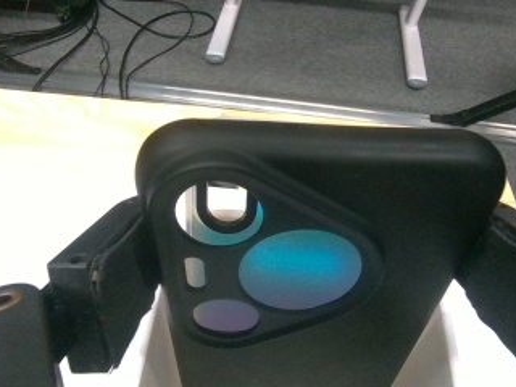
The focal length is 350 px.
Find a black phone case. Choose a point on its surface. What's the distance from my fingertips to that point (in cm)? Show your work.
Where the fingertips would meet: at (297, 213), depth ≈ 11.2 cm
Black phone case: at (332, 266), depth ≈ 8.1 cm
Forward = object depth − fingertip depth = 8.1 − 11.2 = -3.1 cm
Right of the fingertips ≈ 0.6 cm
Down from the fingertips ≈ 1.1 cm
Distance = √(forward² + right² + down²) = √((-3.1)² + 0.6² + 1.1²) = 3.3 cm
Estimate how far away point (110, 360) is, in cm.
7.1
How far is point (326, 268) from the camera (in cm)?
8.1
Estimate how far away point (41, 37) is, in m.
1.283
